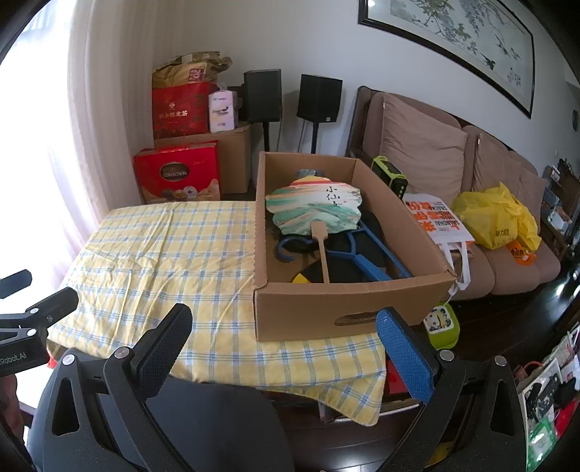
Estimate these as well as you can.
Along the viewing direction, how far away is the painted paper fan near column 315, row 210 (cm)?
about 41.6 centimeters

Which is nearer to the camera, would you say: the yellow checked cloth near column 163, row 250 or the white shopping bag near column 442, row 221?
the yellow checked cloth

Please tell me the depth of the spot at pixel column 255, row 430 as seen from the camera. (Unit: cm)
about 17.2 centimeters

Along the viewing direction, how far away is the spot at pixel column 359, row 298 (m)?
about 0.199 meters

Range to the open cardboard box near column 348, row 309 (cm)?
about 21.1 centimeters

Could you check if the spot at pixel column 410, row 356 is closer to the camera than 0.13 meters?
yes

